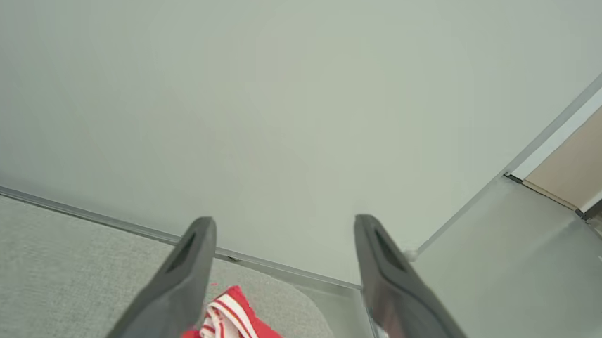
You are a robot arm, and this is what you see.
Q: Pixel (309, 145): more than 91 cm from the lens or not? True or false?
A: false
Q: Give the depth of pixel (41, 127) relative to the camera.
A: 53.6 cm
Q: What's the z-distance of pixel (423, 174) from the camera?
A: 72.3 cm
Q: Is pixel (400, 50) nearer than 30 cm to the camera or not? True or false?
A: false
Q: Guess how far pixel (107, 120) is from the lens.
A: 54.8 cm
